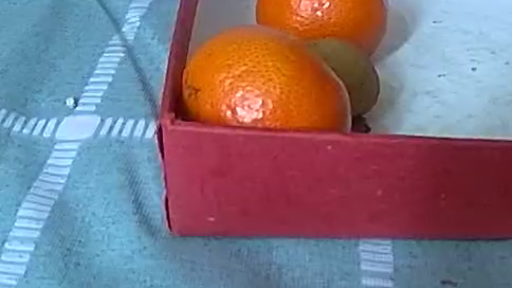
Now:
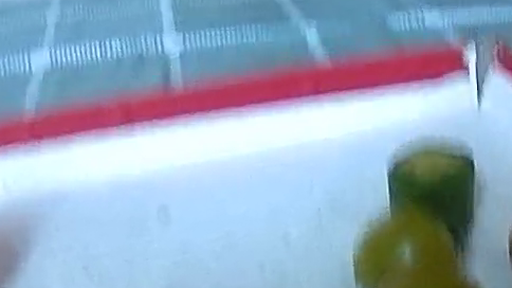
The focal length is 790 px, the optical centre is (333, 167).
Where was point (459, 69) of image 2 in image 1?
out of view
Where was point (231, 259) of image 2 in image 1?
out of view
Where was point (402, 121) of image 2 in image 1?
out of view
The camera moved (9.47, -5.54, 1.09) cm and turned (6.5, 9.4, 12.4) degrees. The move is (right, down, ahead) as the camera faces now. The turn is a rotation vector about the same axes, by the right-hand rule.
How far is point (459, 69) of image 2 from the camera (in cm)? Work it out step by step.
Match in image 1: out of view, so can't triangulate
Depth ≈ 39.0 cm
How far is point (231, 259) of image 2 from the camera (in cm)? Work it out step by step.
Match in image 1: out of view, so can't triangulate
Depth ≈ 29.1 cm
